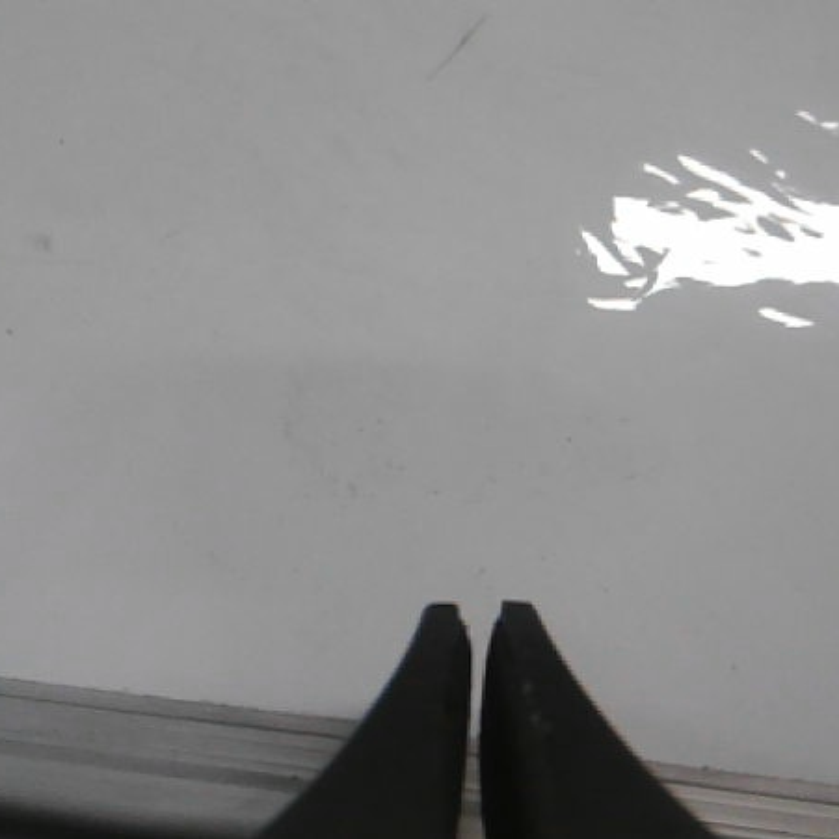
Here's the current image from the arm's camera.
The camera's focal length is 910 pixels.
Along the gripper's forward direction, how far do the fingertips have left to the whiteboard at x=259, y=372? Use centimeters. about 5.7 cm
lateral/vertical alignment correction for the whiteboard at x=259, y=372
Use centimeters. left: 3.8 cm, up: 2.1 cm
